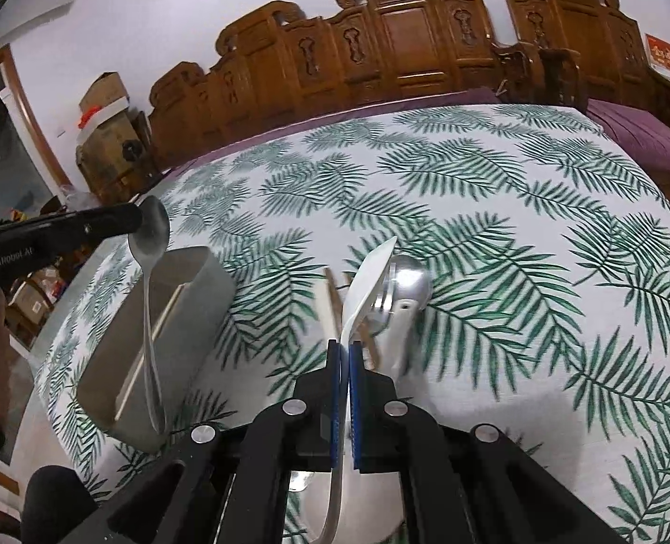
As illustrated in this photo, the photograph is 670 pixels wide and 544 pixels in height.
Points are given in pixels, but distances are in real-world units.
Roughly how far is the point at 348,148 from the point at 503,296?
389 mm

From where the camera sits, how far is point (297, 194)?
16.08 inches

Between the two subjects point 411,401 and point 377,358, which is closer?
point 411,401

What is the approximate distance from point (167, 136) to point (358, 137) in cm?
174.3

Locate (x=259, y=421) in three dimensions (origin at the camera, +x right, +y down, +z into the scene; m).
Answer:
(-0.022, 0.042, 0.072)

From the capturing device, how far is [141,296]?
0.963ft

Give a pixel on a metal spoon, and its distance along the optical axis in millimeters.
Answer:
(149,262), 158 millimeters

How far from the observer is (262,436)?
0.216 feet

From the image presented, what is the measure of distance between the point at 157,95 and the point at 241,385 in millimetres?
2081

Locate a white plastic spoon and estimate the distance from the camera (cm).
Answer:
(369,271), 13.1 cm

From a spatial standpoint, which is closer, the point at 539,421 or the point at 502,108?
the point at 539,421

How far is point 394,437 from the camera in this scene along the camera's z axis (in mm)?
70

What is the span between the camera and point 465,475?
5.8cm

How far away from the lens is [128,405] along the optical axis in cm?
16.5

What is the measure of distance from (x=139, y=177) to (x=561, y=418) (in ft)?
7.288

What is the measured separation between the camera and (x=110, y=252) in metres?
0.629

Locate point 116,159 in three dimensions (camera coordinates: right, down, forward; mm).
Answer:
(-1489, -766, 1454)

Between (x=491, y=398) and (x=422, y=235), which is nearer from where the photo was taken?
(x=491, y=398)

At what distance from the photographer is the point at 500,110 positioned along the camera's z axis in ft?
1.465
